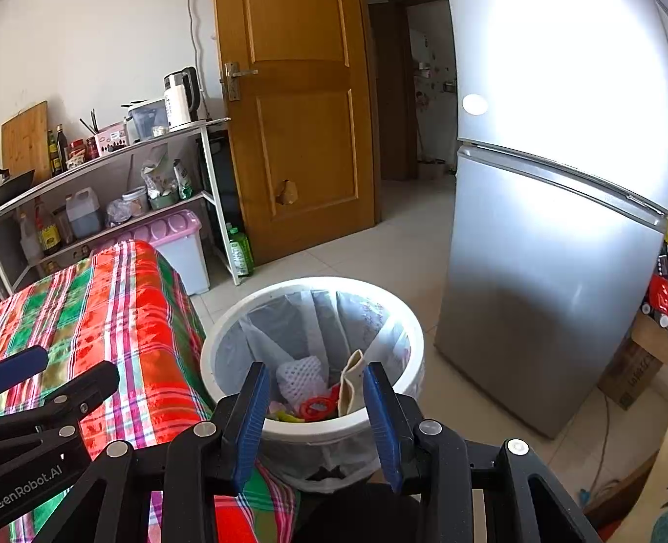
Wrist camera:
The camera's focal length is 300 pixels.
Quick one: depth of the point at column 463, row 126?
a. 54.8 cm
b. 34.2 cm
a

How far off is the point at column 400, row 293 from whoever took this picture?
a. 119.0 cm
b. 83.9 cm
a

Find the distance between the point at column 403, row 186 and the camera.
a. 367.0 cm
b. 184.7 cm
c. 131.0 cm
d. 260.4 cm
d

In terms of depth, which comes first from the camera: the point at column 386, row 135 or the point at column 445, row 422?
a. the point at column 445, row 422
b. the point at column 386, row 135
a

